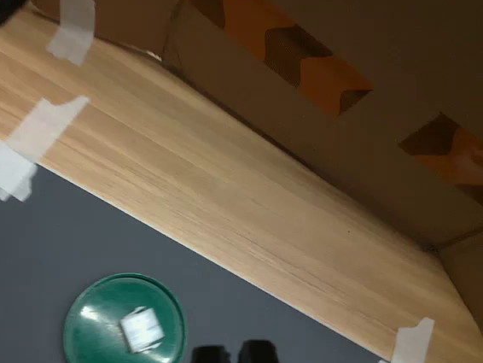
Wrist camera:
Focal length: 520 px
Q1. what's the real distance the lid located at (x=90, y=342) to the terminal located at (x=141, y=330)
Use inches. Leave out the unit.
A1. 1.5

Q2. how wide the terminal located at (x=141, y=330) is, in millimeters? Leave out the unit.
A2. 26

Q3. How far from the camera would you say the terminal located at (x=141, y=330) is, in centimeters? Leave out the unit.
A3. 38.7

